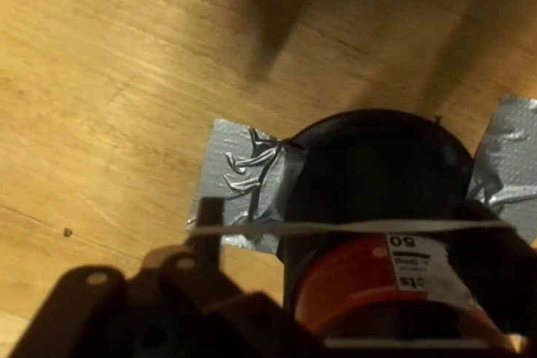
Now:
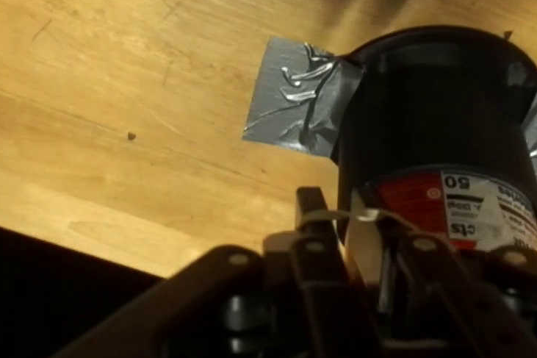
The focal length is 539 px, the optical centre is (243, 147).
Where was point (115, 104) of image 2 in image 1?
[54, 193]
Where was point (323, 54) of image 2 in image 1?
[267, 138]
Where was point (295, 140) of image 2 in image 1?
[240, 234]
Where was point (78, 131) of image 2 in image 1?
[11, 227]
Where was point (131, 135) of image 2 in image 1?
[67, 231]
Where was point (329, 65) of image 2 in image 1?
[273, 149]
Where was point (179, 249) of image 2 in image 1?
out of view
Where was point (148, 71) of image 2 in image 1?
[90, 157]
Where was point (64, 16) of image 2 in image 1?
[9, 96]
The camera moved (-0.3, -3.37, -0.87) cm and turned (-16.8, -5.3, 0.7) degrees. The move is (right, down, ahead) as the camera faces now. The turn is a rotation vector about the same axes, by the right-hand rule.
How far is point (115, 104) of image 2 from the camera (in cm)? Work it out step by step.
Same point in image 1: (54, 193)
Lens distortion: small
Without the rotation = (54, 193) rotated by (16.8, 5.3, -0.7) degrees = (106, 36)
Disparity in y = 36 - 104 = -68 px
Pixels from centre = 36 - 147 = -111 px
Depth = (focal length * move down - pixels from centre * move ahead) / disparity = (539 * (-3.37) - (-111) * (-0.87)) / (-68) = (-1816.43 - 96.57) / (-68) = -1913 / (-68) = 28.1 cm
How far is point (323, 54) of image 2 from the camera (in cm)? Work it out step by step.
Same point in image 1: (267, 138)
Lens distortion: small
Without the rotation = (267, 138) rotated by (16.8, 5.3, -0.7) degrees = (319, -27)
Disparity in y = -27 - 54 = -81 px
Pixels from centre = -27 - 147 = -174 px
Depth = (focal length * move down - pixels from centre * move ahead) / disparity = (539 * (-3.37) - (-174) * (-0.87)) / (-81) = (-1816.43 - 151.38) / (-81) = -1967.81 / (-81) = 24.3 cm
